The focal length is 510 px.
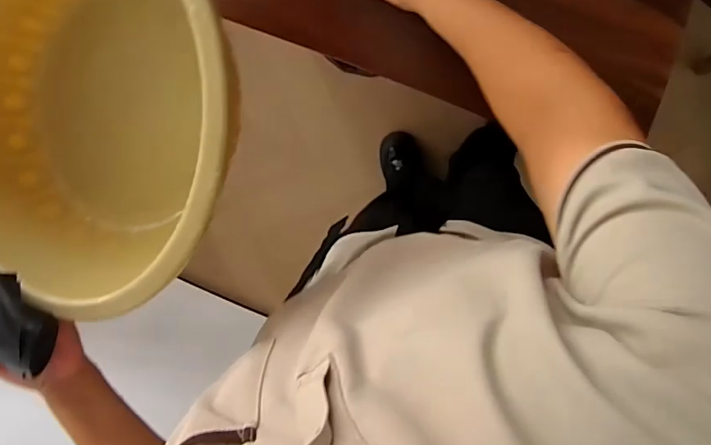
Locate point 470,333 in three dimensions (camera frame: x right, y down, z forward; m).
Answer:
(0.057, 0.056, 0.242)

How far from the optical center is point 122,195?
0.503 meters

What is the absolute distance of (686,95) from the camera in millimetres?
1143

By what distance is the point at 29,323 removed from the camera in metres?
0.324

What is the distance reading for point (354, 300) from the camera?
322 mm

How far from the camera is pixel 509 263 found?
0.926 feet

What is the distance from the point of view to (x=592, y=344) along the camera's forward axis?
19.1cm

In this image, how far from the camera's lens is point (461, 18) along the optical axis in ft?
1.381

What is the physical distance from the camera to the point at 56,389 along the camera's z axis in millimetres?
384

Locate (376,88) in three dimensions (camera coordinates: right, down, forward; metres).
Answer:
(0.059, -0.369, 1.368)

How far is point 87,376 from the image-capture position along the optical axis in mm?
405

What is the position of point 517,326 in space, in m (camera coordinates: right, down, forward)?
(0.076, 0.051, 0.229)
